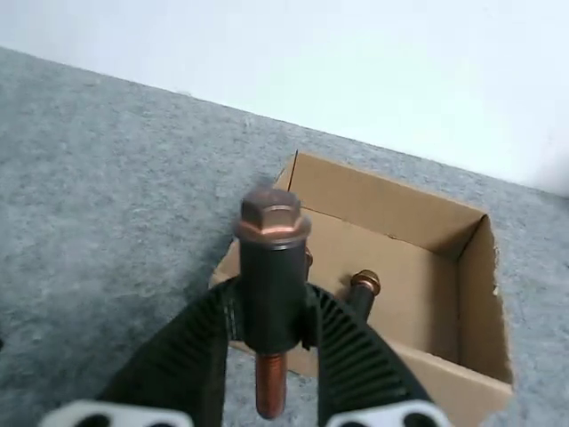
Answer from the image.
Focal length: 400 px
- Who is nearer to the camera, the surface at (295, 36) or the surface at (228, 412)?
- The surface at (228, 412).
- Who is nearer to the camera, the surface at (10, 318) or the surface at (156, 58)?
- The surface at (10, 318).
- Who is nearer to the camera, the surface at (218, 137) or the surface at (101, 201)?
- The surface at (101, 201).
- What is the true 3D distance from the surface at (156, 58) to the surface at (399, 54)? Say it as you would aloud.
- Twenty-six centimetres.
- How far into the scene is the surface at (399, 54), counting from the camera? Say it as you would aloud.
- Forty centimetres.
